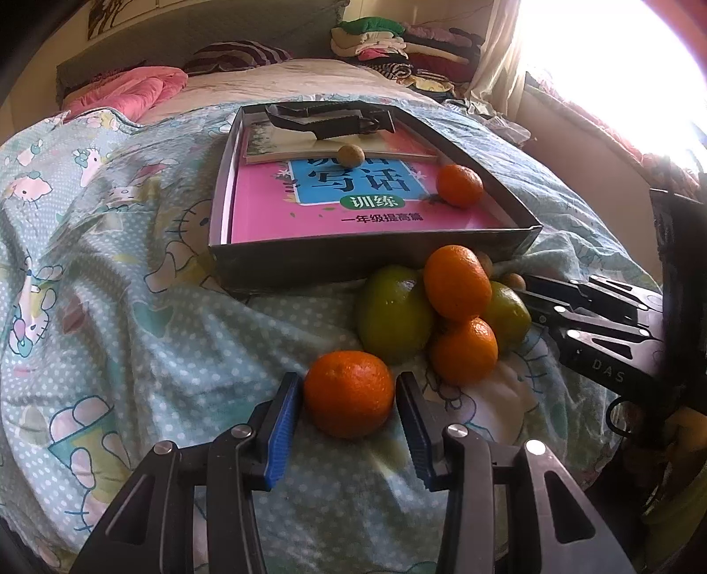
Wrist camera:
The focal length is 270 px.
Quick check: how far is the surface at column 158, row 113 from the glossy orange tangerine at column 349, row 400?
Between the surface at column 158, row 113 and the glossy orange tangerine at column 349, row 400, the distance is 29.1 inches.

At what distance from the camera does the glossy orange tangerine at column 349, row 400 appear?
The distance between the lens and the glossy orange tangerine at column 349, row 400 is 3.7 inches.

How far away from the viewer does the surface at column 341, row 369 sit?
The distance from the camera to the surface at column 341, row 369 is 4.0 inches.

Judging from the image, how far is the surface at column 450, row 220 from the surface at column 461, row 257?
The distance of the surface at column 450, row 220 from the surface at column 461, row 257 is about 3.8 inches.

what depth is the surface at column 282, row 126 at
The distance from the camera to the surface at column 282, row 126 comes out to 8.8 inches.

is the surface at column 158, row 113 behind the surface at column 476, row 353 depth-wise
yes

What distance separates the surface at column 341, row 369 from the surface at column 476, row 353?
The estimated distance from the surface at column 476, row 353 to the surface at column 341, row 369 is 2.7 inches.

